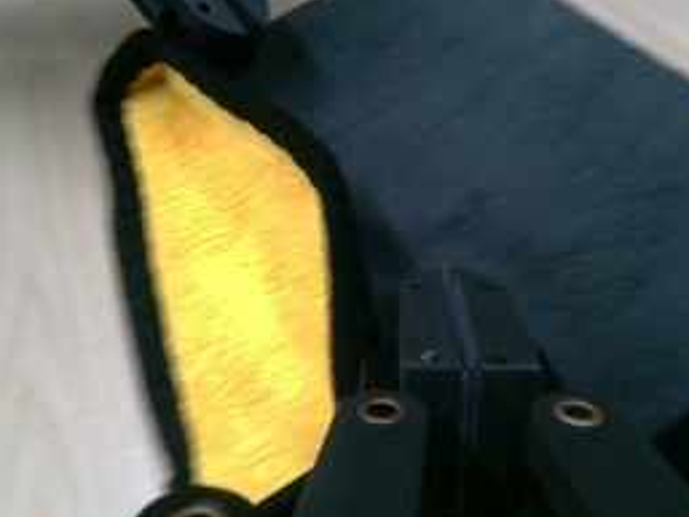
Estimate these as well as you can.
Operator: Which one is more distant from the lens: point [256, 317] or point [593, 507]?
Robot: point [256, 317]
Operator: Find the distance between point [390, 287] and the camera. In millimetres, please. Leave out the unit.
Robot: 137
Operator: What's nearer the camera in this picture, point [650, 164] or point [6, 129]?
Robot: point [650, 164]
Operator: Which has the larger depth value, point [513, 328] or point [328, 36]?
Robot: point [328, 36]
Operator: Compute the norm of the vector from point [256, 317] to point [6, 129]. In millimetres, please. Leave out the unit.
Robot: 162
